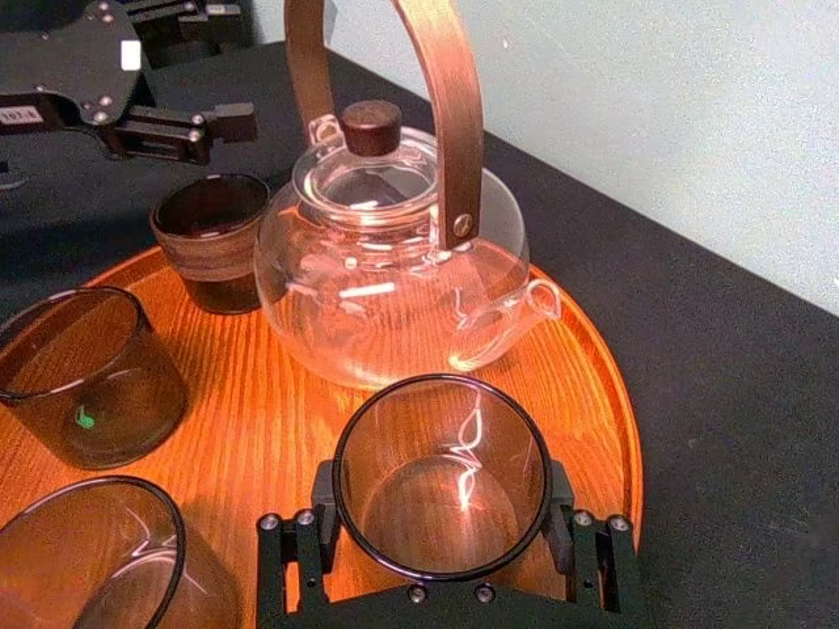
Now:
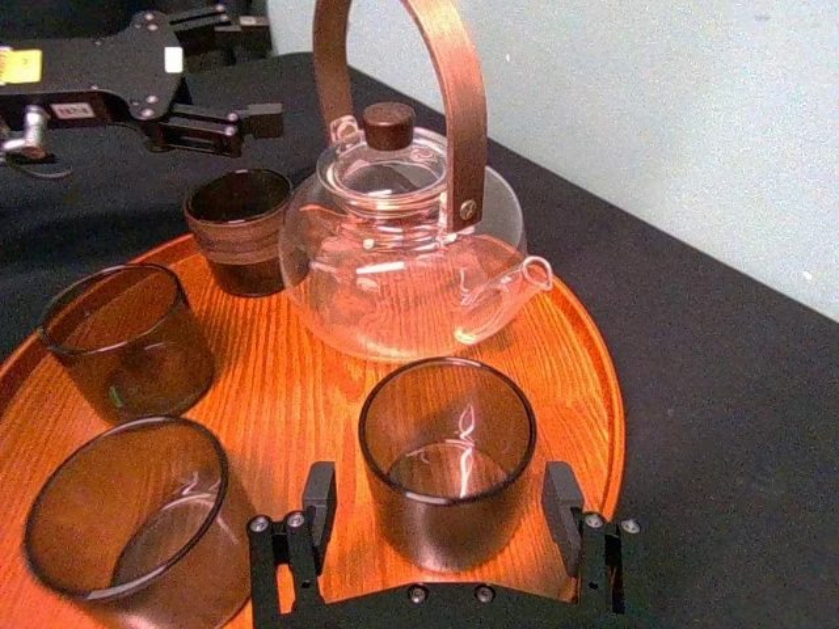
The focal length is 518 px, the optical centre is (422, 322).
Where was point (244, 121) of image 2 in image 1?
[211, 124]
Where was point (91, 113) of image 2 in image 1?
[38, 117]
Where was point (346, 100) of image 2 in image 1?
[326, 98]
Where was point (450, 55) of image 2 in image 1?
[438, 48]
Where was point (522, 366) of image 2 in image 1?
[526, 390]
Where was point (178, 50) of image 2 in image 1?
[136, 44]
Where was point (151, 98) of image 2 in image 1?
[104, 100]
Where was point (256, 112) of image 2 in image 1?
[224, 113]
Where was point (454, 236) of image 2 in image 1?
[447, 254]
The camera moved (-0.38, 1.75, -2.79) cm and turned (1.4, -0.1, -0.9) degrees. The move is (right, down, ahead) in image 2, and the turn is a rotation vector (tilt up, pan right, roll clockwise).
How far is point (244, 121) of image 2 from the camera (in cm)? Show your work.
Same point in image 1: (211, 124)
Lens distortion: small
Corrected for the turn = (211, 124) rotated by (-1.4, 0.1, 0.9) degrees = (217, 135)
Shift in x = 217 - 244 = -27 px
Pixels from centre = 217 - 422 = -205 px
Depth = (focal length * move right - pixels from centre * move ahead) / shift = (518 * (-0.38) - (-205) * (-2.79)) / (-27) = (-196.84 - 571.95) / (-27) = -768.79 / (-27) = 28.5 cm
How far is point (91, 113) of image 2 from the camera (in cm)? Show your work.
Same point in image 1: (38, 117)
Lens distortion: small
Corrected for the turn = (38, 117) rotated by (-1.4, 0.1, 0.9) degrees = (46, 126)
Shift in x = 46 - 91 = -45 px
Pixels from centre = 46 - 422 = -376 px
Depth = (focal length * move right - pixels from centre * move ahead) / shift = (518 * (-0.38) - (-376) * (-2.79)) / (-45) = (-196.84 - 1049.04) / (-45) = -1245.88 / (-45) = 27.7 cm
